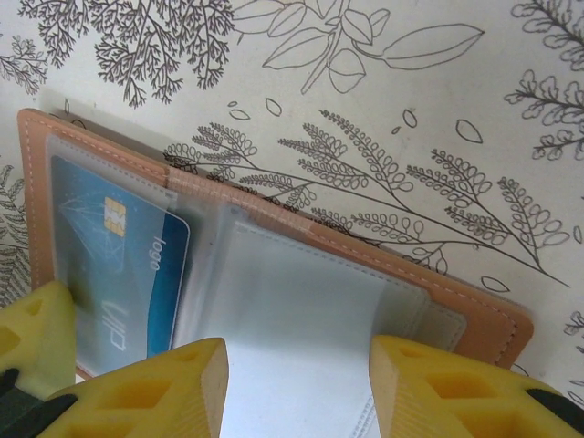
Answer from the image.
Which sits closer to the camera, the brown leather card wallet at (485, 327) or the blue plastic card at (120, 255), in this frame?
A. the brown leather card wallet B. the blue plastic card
A
